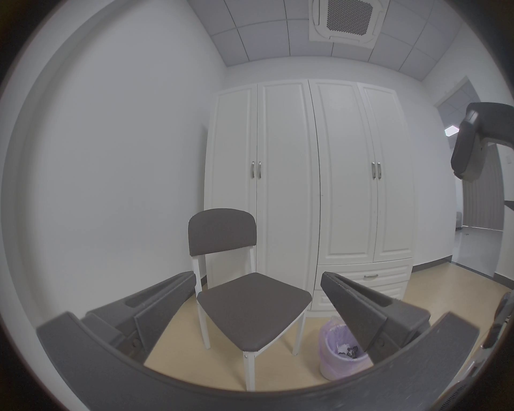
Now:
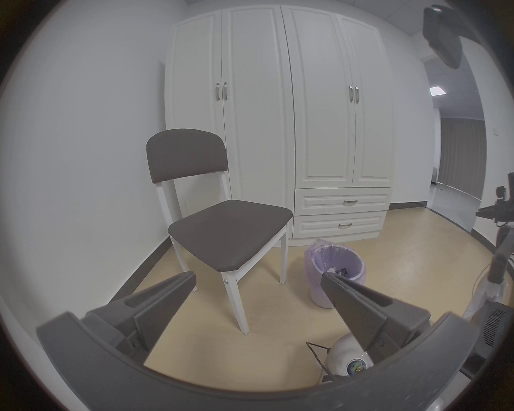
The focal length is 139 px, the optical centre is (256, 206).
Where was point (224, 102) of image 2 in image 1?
[257, 180]
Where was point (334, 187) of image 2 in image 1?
[356, 263]
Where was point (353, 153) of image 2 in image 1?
[375, 229]
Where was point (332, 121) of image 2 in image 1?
[355, 200]
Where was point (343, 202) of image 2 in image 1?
[364, 277]
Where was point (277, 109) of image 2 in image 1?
[304, 191]
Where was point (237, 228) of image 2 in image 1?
[260, 310]
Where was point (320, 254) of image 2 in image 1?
[334, 334]
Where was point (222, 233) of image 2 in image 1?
[246, 315]
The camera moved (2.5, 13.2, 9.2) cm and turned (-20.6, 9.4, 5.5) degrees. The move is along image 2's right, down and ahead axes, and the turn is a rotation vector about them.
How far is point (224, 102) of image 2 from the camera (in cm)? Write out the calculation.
Match in image 1: (257, 180)
Lens distortion: too large to triangulate
Depth ≈ 66.5 cm
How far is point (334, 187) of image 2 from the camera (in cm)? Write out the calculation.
Match in image 1: (356, 263)
Lens distortion: too large to triangulate
Depth ≈ 81.8 cm
